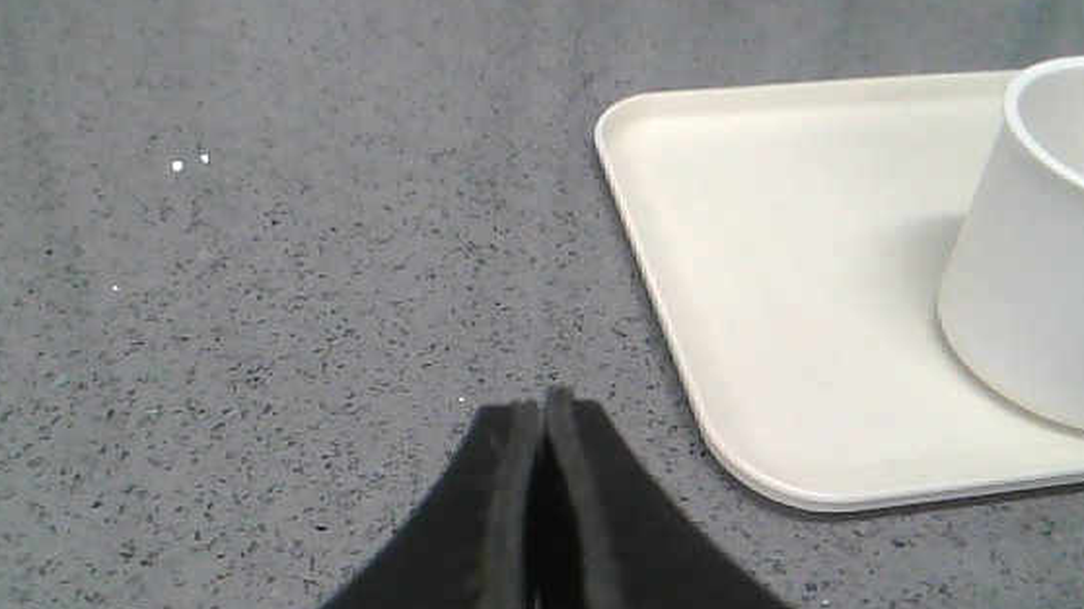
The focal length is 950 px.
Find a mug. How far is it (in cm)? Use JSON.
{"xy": [1049, 288], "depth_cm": 27.8}
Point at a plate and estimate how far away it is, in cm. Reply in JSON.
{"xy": [791, 211], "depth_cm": 38.8}
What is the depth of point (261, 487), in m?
0.279
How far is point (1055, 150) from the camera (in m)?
0.314
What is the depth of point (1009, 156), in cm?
28.1
